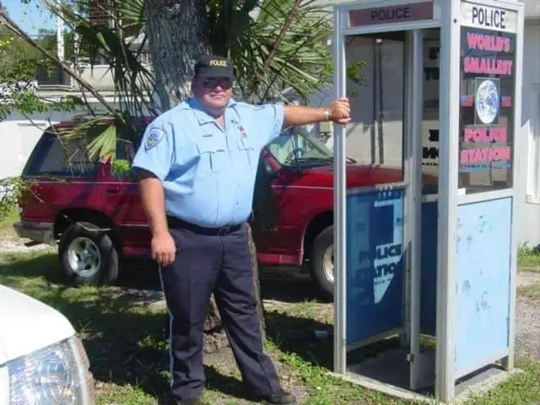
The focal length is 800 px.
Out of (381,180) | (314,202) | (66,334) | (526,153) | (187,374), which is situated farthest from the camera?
(526,153)

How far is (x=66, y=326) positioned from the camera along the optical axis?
286 cm

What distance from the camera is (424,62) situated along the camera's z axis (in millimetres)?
5113

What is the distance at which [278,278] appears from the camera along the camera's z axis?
30.4ft

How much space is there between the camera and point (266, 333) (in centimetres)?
629

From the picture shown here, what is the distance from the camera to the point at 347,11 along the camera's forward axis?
16.5 feet

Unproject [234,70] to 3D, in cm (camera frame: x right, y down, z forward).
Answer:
(-25, -95, 577)

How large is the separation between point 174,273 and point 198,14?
1.92m

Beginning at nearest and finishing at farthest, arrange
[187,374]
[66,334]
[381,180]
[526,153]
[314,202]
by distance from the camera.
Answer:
[66,334], [187,374], [381,180], [314,202], [526,153]

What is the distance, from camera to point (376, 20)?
16.1ft

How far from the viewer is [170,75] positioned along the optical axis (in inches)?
215

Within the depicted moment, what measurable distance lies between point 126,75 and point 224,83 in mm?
1369

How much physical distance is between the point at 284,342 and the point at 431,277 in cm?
131

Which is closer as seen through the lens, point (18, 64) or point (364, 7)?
point (364, 7)

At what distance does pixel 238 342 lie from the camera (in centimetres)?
484

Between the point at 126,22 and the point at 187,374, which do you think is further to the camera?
the point at 126,22

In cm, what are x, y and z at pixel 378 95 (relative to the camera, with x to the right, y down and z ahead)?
(77, -76, 566)

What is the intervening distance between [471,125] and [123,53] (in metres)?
2.43

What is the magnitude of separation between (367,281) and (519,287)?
3.41 metres

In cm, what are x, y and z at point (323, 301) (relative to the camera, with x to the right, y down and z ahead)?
(53, 98, 788)

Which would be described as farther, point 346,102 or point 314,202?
point 314,202

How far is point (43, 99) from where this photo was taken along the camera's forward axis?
647 cm

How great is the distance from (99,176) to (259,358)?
4714 millimetres
